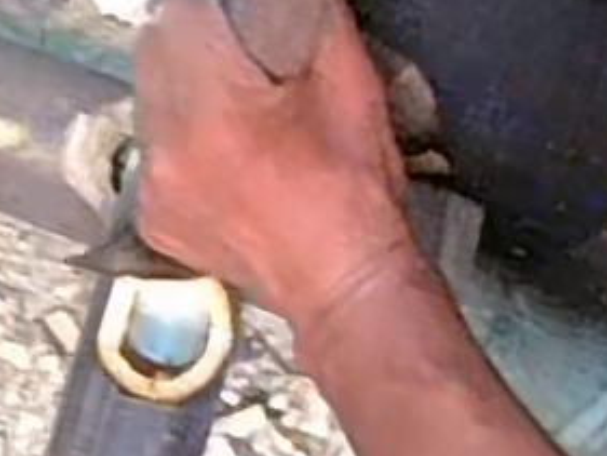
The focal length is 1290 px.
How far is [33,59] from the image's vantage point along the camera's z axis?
0.608 m

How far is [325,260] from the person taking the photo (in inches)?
17.65

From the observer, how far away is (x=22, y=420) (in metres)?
0.593

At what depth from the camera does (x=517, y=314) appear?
649mm

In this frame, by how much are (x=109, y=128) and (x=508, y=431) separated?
0.800 ft

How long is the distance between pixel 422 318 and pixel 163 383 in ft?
0.449

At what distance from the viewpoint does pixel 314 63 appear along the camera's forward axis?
17.73 inches

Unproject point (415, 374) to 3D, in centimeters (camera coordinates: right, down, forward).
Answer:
(3.4, 4.6, 42.1)

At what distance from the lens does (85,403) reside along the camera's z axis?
522 mm

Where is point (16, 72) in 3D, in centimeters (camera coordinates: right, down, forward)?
(-13.1, -7.2, 58.4)

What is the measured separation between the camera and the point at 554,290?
656 mm

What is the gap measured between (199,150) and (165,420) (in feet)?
0.457

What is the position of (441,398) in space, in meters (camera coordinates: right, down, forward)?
(0.041, 0.052, 0.414)

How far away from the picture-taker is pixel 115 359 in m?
0.527

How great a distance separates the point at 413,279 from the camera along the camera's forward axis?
1.459 feet
